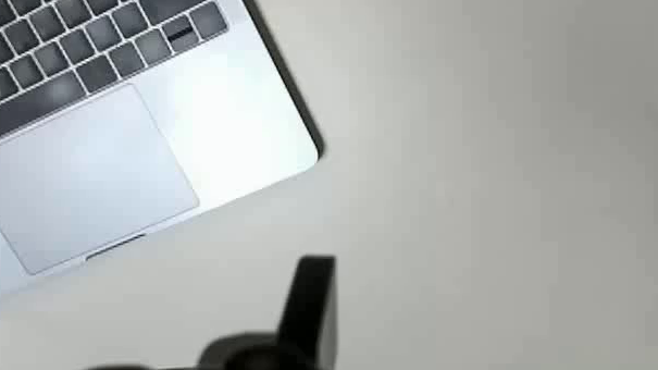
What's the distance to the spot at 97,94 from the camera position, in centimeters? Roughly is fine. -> Its depth is about 51 cm.
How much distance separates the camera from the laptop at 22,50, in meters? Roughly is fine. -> Looks like 0.51 m.
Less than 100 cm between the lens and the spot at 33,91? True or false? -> true
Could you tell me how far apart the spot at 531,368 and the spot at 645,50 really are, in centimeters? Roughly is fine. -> I'd say 22 cm.
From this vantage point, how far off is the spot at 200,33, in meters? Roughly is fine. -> Its depth is about 0.48 m.
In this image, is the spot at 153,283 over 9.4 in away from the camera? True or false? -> true
